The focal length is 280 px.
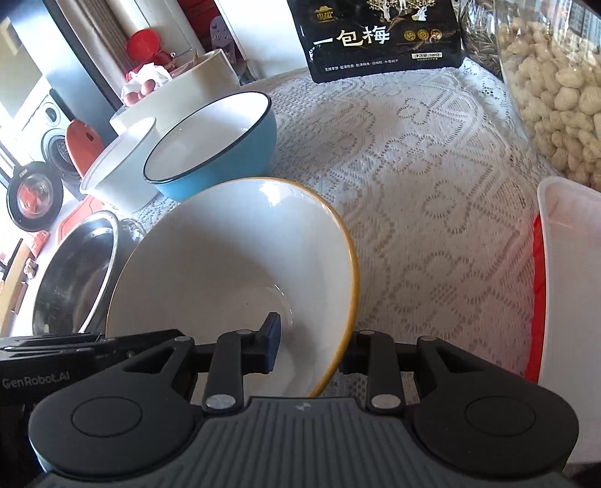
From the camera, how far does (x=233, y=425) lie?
0.048 m

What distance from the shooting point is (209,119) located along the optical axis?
11.15 inches

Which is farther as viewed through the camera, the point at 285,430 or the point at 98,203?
the point at 98,203

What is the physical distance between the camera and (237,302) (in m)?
0.166

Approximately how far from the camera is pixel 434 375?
6.4cm

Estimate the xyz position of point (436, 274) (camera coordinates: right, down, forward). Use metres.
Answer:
(0.087, 0.014, 0.169)

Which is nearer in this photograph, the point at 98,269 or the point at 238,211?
the point at 238,211

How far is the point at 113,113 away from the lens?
45.18 inches

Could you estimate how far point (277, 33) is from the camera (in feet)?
3.922

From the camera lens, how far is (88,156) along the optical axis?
535mm

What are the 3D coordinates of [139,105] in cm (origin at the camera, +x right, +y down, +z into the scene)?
(-27.7, -24.9, 36.7)

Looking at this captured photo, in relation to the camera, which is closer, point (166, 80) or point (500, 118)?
point (500, 118)

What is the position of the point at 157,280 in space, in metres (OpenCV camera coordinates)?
(-0.091, 0.017, 0.158)

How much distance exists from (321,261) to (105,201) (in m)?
0.335

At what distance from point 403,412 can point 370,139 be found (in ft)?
0.866

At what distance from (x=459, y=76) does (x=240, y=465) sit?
0.440 m

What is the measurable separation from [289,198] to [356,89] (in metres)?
0.292

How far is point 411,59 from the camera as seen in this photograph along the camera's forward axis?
12.50 inches

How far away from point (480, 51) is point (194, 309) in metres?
0.461

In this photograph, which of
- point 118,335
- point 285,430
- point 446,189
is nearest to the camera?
point 285,430

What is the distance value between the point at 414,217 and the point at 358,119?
0.154 m

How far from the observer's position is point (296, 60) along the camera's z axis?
4.400ft

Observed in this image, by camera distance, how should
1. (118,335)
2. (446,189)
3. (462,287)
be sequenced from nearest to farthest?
(118,335) → (462,287) → (446,189)
